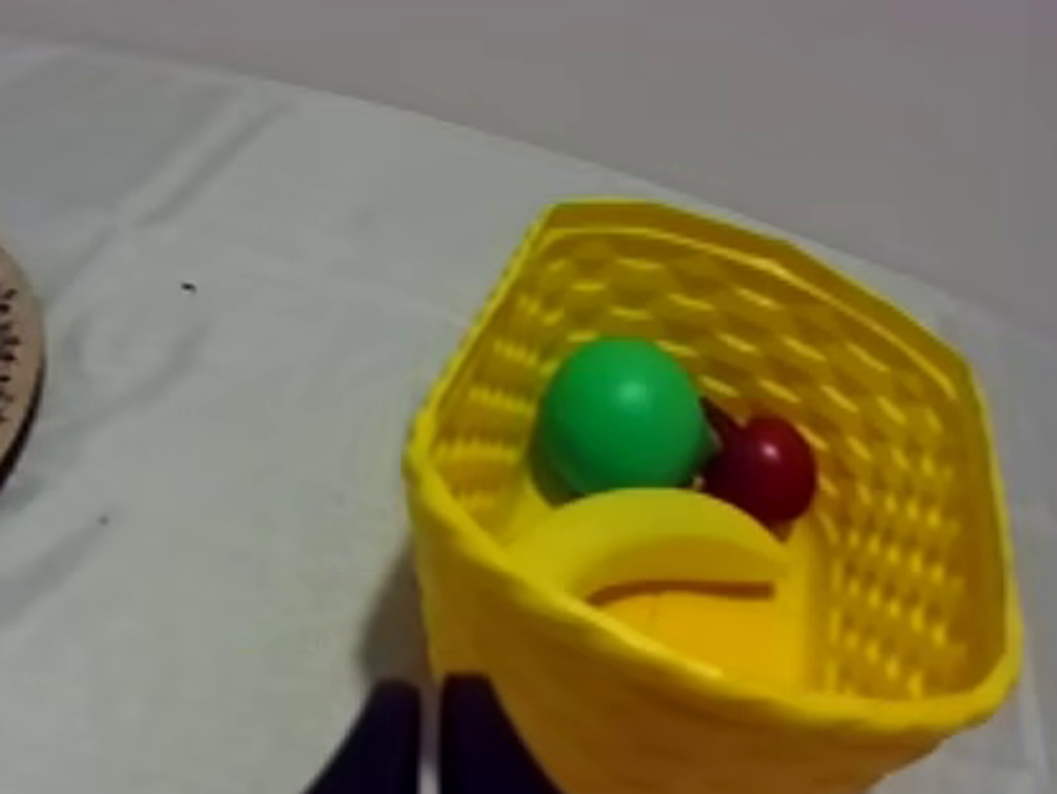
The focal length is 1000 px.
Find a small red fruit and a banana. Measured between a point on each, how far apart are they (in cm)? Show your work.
Small red fruit: at (762, 471), depth ≈ 37.7 cm
Banana: at (682, 542), depth ≈ 35.4 cm
Difference across the image ≈ 4.5 cm
Depth difference = 37.7 - 35.4 = 2.3 cm
Straight-line distance = √(difference across the image² + depth difference²) = √(4.5² + 2.3²) = 5.1 cm
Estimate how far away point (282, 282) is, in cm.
45.8
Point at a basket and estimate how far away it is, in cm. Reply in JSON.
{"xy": [711, 741], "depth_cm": 22.7}
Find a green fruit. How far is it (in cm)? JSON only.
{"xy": [619, 414], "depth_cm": 35.7}
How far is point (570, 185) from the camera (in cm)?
59.0
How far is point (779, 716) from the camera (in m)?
0.213
